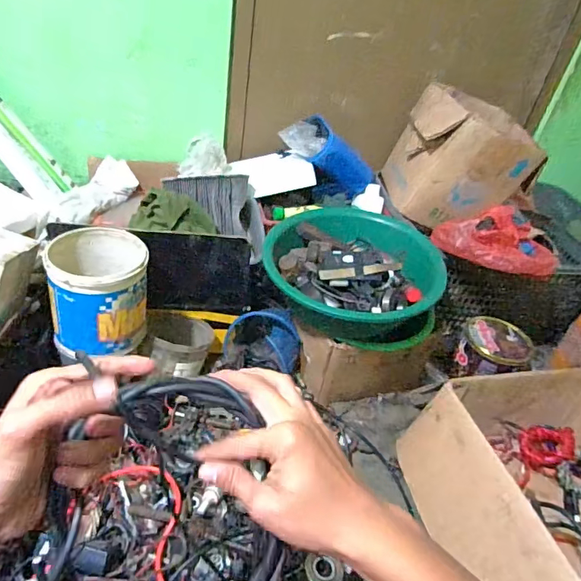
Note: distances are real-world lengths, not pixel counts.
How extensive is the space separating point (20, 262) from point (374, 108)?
104.1 cm

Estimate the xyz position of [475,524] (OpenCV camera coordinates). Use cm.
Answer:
(29.2, 37.3, 77.3)

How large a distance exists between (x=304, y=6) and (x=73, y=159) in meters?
0.70

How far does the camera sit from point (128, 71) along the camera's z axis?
114.5 centimetres

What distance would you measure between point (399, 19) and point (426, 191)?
0.49 metres

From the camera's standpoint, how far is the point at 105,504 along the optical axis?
30.13 inches

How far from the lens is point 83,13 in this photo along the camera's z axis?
1.03 m

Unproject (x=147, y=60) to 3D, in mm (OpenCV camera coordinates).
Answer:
(-380, -609, 1148)

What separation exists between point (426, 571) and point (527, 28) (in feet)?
4.29

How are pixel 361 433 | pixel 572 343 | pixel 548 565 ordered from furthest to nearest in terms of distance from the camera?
1. pixel 572 343
2. pixel 361 433
3. pixel 548 565

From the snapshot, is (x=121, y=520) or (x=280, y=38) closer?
(x=121, y=520)

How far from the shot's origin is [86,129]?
1.15 metres

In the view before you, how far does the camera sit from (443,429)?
0.85 m

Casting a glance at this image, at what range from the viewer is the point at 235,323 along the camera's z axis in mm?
1032

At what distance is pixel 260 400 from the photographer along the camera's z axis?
1.193 ft

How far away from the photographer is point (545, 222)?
1.33 metres

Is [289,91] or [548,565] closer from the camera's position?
[548,565]

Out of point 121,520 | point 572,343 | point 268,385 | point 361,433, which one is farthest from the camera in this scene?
point 572,343

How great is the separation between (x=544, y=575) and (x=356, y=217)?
69.4 cm

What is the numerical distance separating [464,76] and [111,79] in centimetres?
95.8

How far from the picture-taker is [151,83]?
118.3 cm

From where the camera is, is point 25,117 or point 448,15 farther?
point 448,15

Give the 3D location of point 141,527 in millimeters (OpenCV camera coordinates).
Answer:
(-255, 404, 763)
